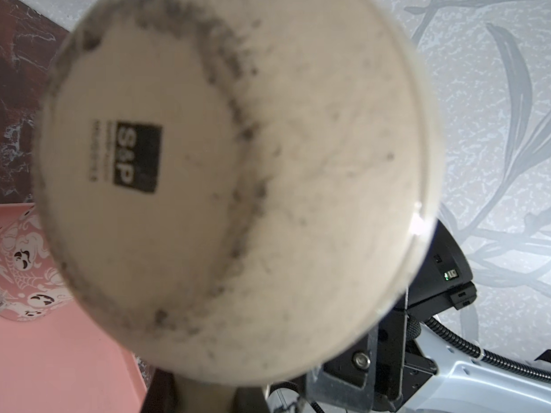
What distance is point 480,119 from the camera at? Roughly 67.9 centimetres
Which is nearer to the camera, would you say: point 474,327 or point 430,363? Point 430,363
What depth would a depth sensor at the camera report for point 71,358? Roughly 26.2 centimetres
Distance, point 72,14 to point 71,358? Roughly 57.1 centimetres
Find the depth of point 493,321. Roughly 69.3 centimetres
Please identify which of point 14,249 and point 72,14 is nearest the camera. Point 14,249
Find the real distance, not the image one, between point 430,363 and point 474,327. Roughly 49.2 centimetres
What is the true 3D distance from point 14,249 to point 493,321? Roughly 81.2 centimetres
